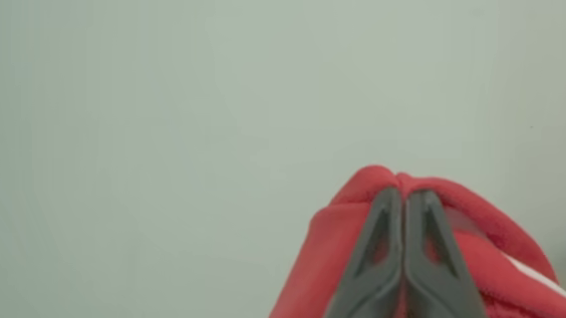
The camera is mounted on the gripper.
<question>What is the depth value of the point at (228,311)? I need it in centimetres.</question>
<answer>59.8</answer>
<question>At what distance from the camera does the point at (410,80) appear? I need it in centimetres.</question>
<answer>65.8</answer>
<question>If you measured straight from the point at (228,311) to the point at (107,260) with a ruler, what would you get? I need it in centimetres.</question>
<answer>15.0</answer>
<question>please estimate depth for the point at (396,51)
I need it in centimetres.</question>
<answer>63.9</answer>
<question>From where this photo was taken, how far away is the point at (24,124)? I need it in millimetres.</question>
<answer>485</answer>
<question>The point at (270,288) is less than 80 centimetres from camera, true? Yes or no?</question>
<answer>Yes</answer>
